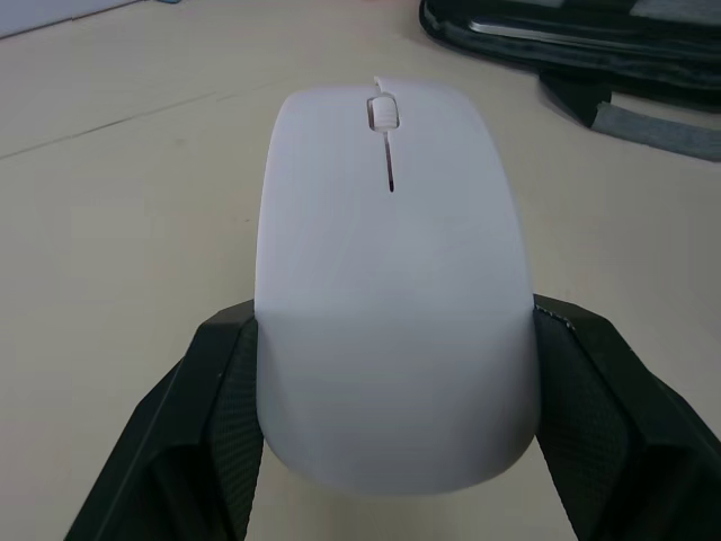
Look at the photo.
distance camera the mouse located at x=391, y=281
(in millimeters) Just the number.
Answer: 83
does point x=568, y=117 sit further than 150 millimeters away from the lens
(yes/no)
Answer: yes
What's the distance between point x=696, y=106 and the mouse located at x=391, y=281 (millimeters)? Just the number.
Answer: 284
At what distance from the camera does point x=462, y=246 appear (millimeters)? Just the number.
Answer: 87
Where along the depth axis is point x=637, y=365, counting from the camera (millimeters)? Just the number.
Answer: 65
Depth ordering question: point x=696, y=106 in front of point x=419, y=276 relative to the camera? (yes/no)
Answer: no
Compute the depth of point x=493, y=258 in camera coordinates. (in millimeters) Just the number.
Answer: 86
